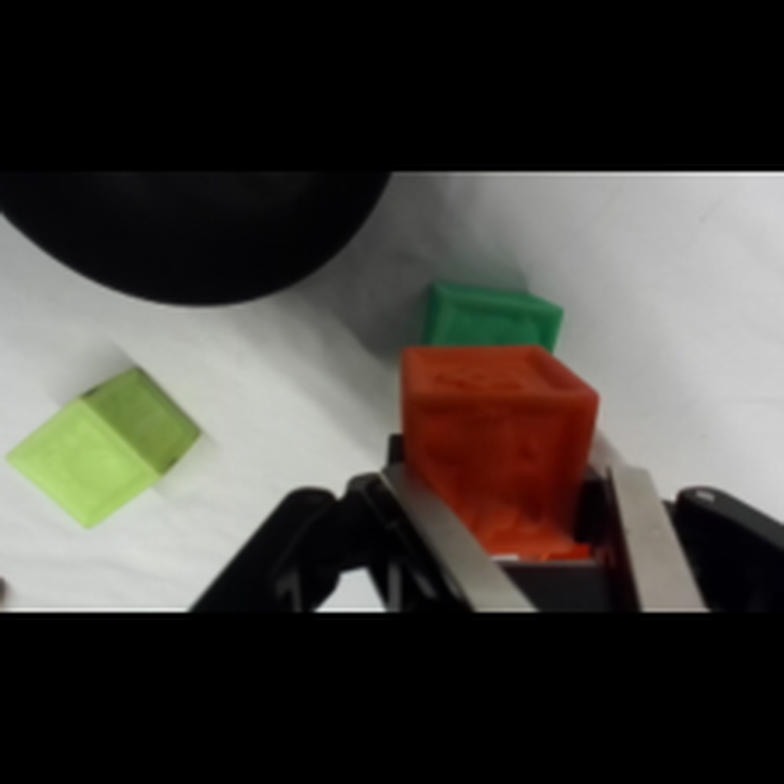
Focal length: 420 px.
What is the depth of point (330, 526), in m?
0.104
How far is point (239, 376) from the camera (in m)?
0.250
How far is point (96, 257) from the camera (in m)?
0.174
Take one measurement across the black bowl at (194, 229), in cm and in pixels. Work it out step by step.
True size ~ 12.3 cm
Edges: (33, 238), (348, 238)
Apparent size = 348 - 33 = 315 px
